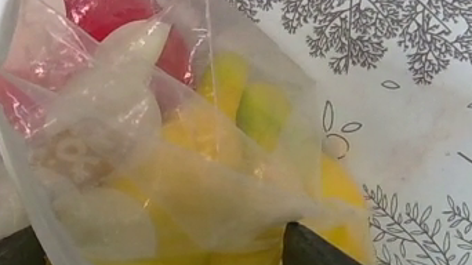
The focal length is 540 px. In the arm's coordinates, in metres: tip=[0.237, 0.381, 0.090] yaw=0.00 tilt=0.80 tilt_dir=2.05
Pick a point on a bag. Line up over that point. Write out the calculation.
Bag: at (108, 109)
Going straight down, the gripper lands at: (163, 237)
Error right in the image ≈ -0.008 m
Error up in the image ≈ 0.036 m
Image right, in the arm's axes = (cos(yaw), sin(yaw)) = (cos(0.00), sin(0.00)) = (1.000, 0.000)
Image up, in the arm's axes = (-sin(yaw), cos(yaw)) = (0.000, 1.000)
Move = error right × image right + error up × image up = -0.008 × (1.000, 0.000) + 0.036 × (0.000, 1.000) = (-0.008, 0.036) m
Target = tip + move = (0.237, 0.381) + (-0.008, 0.036) = (0.229, 0.417) m
Distance to move = √((-0.008)² + 0.036²) = 0.037 m
Lined up before the move (within 0.02 m)? 0.037 ≥ 0.02, so no
